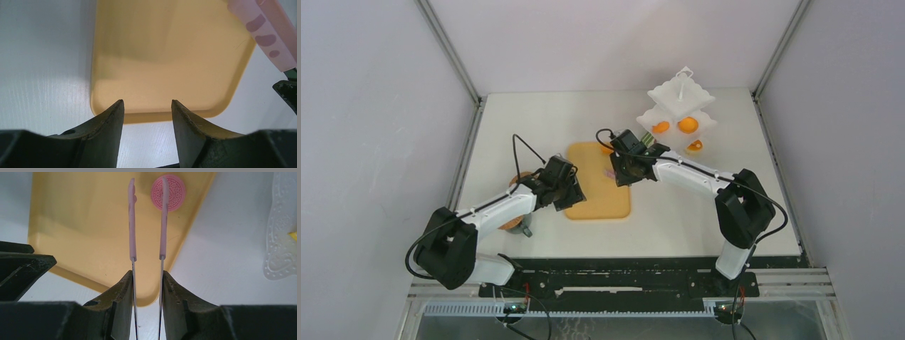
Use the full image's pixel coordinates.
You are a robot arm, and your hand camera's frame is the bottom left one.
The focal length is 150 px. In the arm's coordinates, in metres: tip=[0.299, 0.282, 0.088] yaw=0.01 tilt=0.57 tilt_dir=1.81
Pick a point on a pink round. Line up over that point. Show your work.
Pink round: at (173, 193)
Spot straight below the gripper: (155, 250)
Gap right in the image ≈ 0.021 m
Gap up in the image ≈ 0.077 m
Image right, in the arm's axes = (cos(yaw), sin(yaw)) = (cos(0.01), sin(0.01)) = (1.000, 0.010)
Image up, in the arm's axes = (-sin(yaw), cos(yaw)) = (-0.010, 1.000)
Move = gap right × image right + gap up × image up = 0.021 × (1.000, 0.010) + 0.077 × (-0.010, 1.000) = (0.020, 0.077) m
New position = tip + move = (0.299, 0.282) + (0.020, 0.077) = (0.319, 0.359) m
Distance to move = √(0.020² + 0.077²) = 0.080 m
Lined up already (within 0.02 m)? 0.080 ≥ 0.02, so no
